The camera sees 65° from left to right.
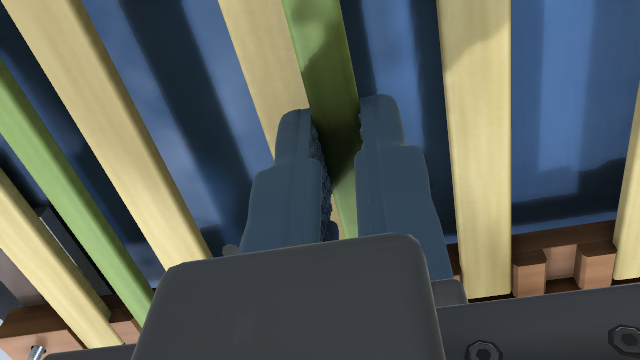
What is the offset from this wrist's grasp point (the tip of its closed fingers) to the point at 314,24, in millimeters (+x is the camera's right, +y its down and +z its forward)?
(-9, -27, -30)

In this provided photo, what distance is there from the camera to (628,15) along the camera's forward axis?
19.7cm

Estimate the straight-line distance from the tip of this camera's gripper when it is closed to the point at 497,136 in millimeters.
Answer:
63

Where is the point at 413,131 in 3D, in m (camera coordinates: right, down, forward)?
(0.043, -0.022, 0.231)

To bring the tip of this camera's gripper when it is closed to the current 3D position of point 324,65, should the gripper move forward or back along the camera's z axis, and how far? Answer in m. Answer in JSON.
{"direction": "back", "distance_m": 0.024}

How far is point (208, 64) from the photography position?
0.213m

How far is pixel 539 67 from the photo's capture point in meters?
0.211

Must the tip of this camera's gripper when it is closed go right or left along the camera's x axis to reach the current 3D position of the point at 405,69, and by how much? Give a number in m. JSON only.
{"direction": "right", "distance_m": 0.029}

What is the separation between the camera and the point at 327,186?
0.151m

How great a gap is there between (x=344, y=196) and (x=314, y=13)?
6.0cm

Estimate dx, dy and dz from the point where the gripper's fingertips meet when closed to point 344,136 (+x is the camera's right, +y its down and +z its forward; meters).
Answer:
(0.000, 0.000, -0.010)

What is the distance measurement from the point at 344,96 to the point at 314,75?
10 millimetres

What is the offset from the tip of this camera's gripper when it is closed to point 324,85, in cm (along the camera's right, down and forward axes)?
(-0.6, -1.3, -2.0)

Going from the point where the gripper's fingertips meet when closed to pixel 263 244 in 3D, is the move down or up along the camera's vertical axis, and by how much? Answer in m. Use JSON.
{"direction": "down", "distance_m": 0.026}

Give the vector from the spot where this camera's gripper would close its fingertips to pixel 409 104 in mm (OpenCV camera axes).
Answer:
(32, -21, 65)

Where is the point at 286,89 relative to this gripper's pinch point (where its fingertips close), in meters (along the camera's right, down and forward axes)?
(-0.019, -0.019, 0.015)

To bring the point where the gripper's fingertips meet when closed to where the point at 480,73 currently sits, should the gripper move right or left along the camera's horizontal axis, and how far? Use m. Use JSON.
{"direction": "right", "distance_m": 0.046}

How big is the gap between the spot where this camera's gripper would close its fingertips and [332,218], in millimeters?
59

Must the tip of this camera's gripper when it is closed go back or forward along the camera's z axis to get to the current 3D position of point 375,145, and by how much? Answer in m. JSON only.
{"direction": "back", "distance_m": 0.031}
